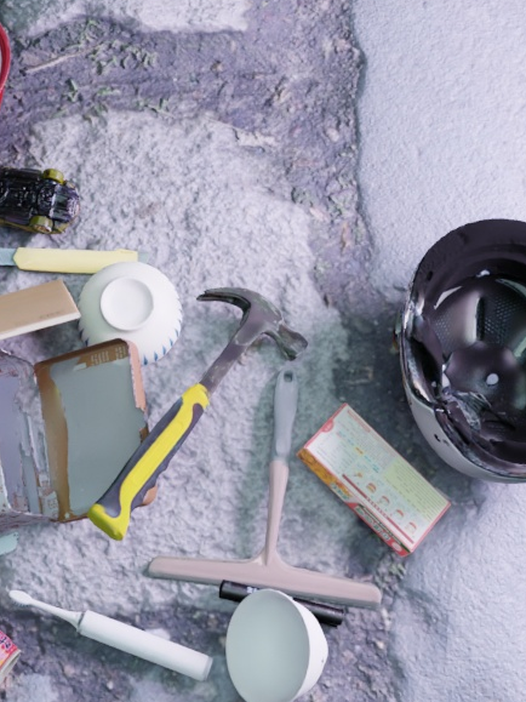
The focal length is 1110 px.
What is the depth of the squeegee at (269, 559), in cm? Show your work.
Edges: (287, 365), (287, 593)
True span across the view ≈ 24.1 cm
Span in pixels = 593 − 365 = 228 px
Depth = focal length × true span / span in pixels = 1110 × 24.1 / 228 = 117.3 cm
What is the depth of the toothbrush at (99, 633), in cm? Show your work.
Edges: (8, 591), (210, 670)
True span across the view ≈ 22.3 cm
Span in pixels = √((210 − 8)² + (670 − 591)²) = 217 px
Depth = focal length × true span / span in pixels = 1110 × 22.3 / 217 = 114.1 cm
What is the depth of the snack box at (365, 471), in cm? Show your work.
Edges: (317, 430), (428, 534)
True span across the view ≈ 16.0 cm
Span in pixels = √((428 − 317)² + (534 − 430)²) = 152 px
Depth = focal length × true span / span in pixels = 1110 × 16.0 / 152 = 116.8 cm
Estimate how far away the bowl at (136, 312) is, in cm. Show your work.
Edges: (78, 309), (182, 309)
True span across the view ≈ 11.2 cm
Span in pixels = 182 − 78 = 104 px
Depth = focal length × true span / span in pixels = 1110 × 11.2 / 104 = 119.5 cm
